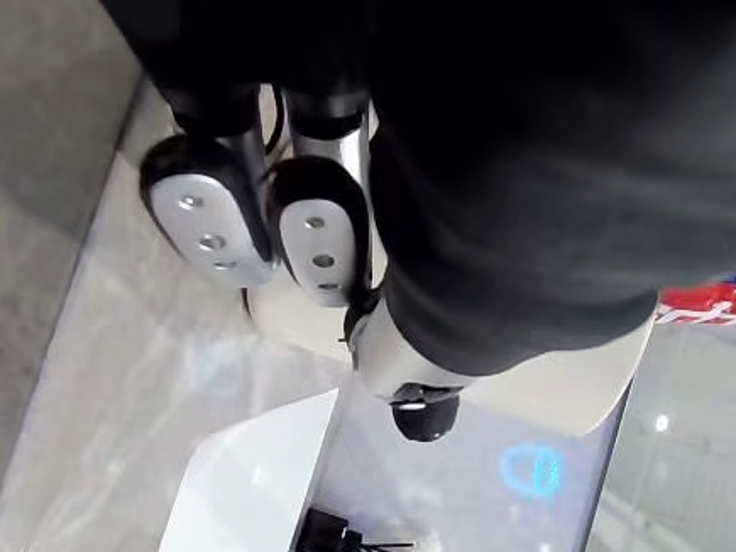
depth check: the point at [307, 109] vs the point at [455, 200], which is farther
the point at [307, 109]
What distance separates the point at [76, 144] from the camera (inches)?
about 3.4 inches
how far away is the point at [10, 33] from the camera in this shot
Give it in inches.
about 3.5 inches
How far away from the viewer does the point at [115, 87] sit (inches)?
about 3.4 inches
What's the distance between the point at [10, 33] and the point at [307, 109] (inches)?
about 1.9 inches
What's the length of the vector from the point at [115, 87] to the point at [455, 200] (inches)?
about 2.4 inches
